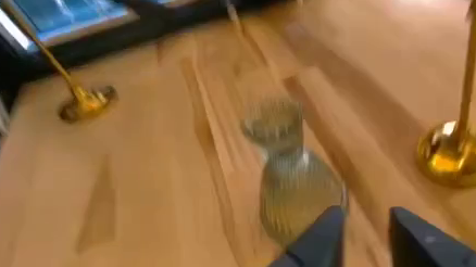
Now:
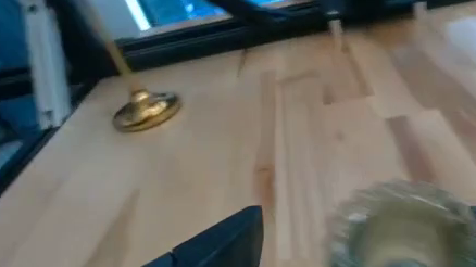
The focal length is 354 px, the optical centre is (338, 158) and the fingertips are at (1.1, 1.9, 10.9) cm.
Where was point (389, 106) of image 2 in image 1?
[283, 71]
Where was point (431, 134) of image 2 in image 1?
[313, 84]
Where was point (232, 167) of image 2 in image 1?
[177, 132]
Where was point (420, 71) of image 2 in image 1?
[302, 42]
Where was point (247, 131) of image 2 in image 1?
[181, 106]
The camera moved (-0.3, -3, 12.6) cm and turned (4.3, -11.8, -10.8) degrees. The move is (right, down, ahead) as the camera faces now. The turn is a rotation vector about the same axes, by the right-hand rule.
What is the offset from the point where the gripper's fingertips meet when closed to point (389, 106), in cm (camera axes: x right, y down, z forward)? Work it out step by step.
In image 1: (283, 71)
Lens distortion: small
Without the rotation = (283, 71) rotated by (-4.3, 11.8, 10.8) degrees = (371, 97)
Shift in x = 371 − 389 = -18 px
Pixels from centre = 371 − 338 = 33 px
Depth = (focal length × move right − pixels from centre × move ahead) / shift = (354 × (-0.3) − 33 × 12.6) / (-18) = (-106.2 − 415.8) / (-18) = -522 / (-18) = 29.0 cm
Right of the camera = (x − centre x) × depth / focal length = (389 − 338) × 29.0 / 354 = 4.2 cm
Down from the camera = (y − centre y) × depth / focal length = (106 − 158) × 29.0 / 354 = -4.3 cm
Offset = (right, down, depth) − fingertips = (4.2, -4.3, 29.0) − (1.1, 1.9, 10.9) = (3.1, -6.2, 18.1) cm
Between the fingers? no
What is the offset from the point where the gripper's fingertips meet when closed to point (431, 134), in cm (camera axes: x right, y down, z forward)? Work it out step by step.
In image 1: (313, 84)
Lens distortion: small
Without the rotation = (313, 84) rotated by (-4.3, 11.8, 10.8) degrees = (398, 114)
Shift in x = 398 − 431 = -33 px
Pixels from centre = 398 − 338 = 60 px
Depth = (focal length × move right − pixels from centre × move ahead) / shift = (354 × (-0.3) − 60 × 12.6) / (-33) = (-106.2 − 756) / (-33) = -862.2 / (-33) = 26.1 cm
Right of the camera = (x − centre x) × depth / focal length = (431 − 338) × 26.1 / 354 = 6.9 cm
Down from the camera = (y − centre y) × depth / focal length = (134 − 158) × 26.1 / 354 = -1.8 cm
Offset = (right, down, depth) − fingertips = (6.9, -1.8, 26.1) − (1.1, 1.9, 10.9) = (5.8, -3.7, 15.2) cm
Between the fingers? no
